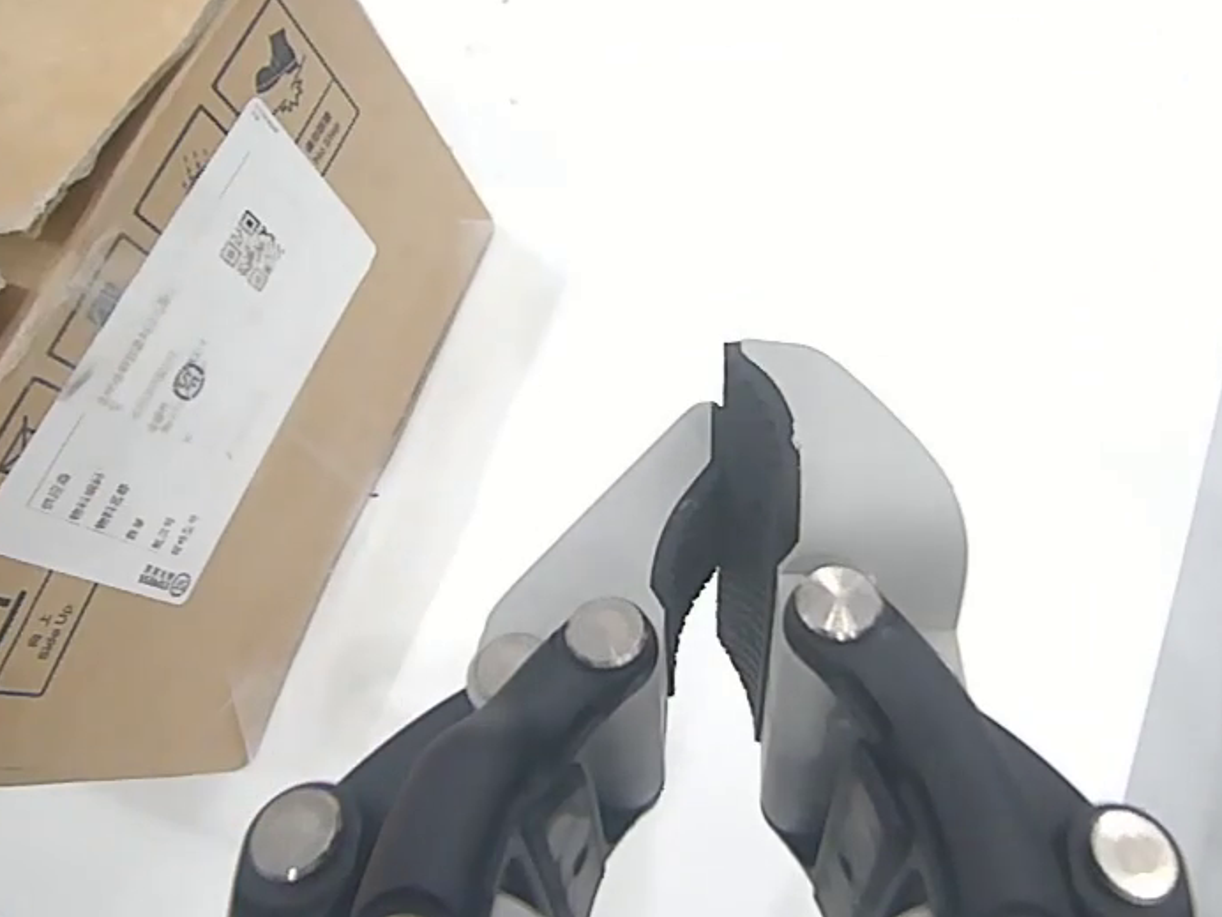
**What's the physical length of the white label at pixel (133, 477)? Use a full sentence.**
From one end to the other, the white label at pixel (133, 477) is roughly 12.9 cm.

**Find the depth of the white label at pixel (133, 477). Use a full sentence.**
The depth of the white label at pixel (133, 477) is 22.2 cm.

